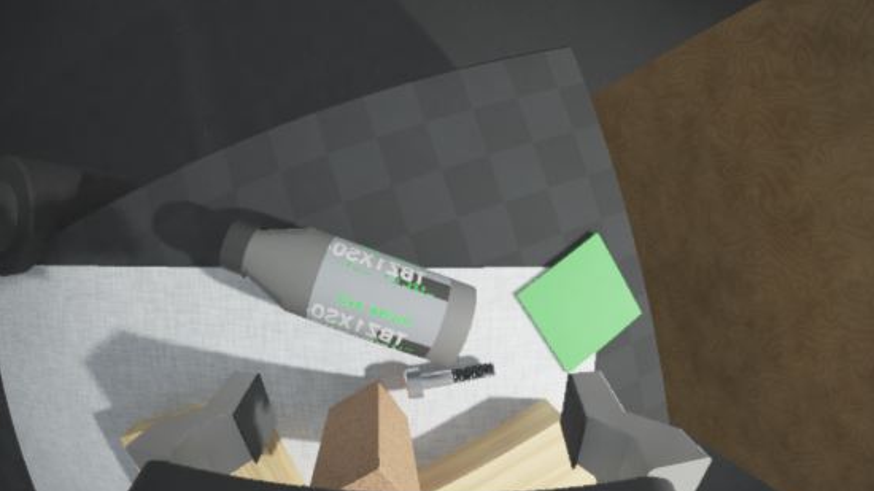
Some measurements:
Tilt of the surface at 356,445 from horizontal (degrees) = 90
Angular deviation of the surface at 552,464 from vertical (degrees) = 90
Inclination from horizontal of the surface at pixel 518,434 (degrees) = 89
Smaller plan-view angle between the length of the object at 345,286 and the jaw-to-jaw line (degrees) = 22
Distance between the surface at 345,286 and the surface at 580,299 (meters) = 0.15
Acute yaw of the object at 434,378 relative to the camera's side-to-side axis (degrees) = 8
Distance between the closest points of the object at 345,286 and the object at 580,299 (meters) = 0.03
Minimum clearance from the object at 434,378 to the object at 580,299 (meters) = 0.04
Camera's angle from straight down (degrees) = 8
